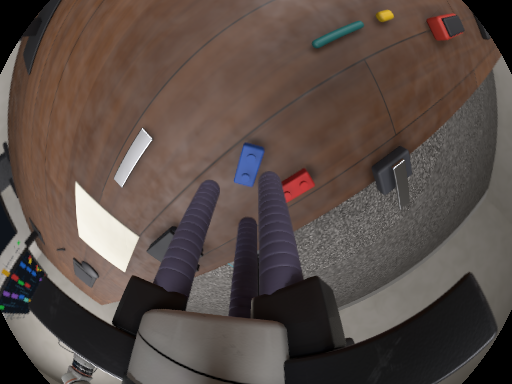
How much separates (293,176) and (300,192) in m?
0.027

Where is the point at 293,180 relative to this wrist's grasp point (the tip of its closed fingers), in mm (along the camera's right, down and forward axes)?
(66, -20, 104)

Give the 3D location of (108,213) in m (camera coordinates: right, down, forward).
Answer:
(-0.364, 0.053, 0.305)

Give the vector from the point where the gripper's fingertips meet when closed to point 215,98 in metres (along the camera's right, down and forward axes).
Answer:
(-0.043, -0.128, 0.058)

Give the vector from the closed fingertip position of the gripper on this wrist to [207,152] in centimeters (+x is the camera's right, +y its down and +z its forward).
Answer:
(-6.1, -6.1, 9.9)

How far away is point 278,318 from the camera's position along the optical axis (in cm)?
3.9

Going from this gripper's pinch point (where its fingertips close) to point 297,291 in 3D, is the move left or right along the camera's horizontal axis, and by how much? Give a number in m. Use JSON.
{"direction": "right", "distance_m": 0.023}

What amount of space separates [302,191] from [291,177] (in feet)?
0.090

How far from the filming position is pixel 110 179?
26.1 cm

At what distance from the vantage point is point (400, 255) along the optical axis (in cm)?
168.6

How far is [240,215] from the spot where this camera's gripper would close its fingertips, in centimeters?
16.6

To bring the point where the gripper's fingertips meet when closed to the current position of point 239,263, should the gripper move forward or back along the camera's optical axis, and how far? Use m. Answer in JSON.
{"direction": "back", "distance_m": 0.036}

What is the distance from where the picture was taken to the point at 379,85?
17.4cm

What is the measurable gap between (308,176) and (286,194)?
0.139 ft

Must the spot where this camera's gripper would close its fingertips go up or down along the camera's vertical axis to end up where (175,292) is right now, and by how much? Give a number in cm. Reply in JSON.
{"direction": "down", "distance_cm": 3.5}

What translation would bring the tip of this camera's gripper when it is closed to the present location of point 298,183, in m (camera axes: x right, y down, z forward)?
(0.074, -0.015, 0.105)

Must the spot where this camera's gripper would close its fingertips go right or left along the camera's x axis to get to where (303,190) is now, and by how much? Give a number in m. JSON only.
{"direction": "right", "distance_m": 0.083}

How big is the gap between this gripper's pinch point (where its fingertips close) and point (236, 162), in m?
0.119

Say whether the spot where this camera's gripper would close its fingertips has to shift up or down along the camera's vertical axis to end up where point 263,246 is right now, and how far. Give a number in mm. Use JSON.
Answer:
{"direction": "down", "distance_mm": 20}

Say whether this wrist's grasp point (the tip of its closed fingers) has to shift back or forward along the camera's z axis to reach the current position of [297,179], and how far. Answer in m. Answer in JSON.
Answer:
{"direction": "forward", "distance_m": 0.102}
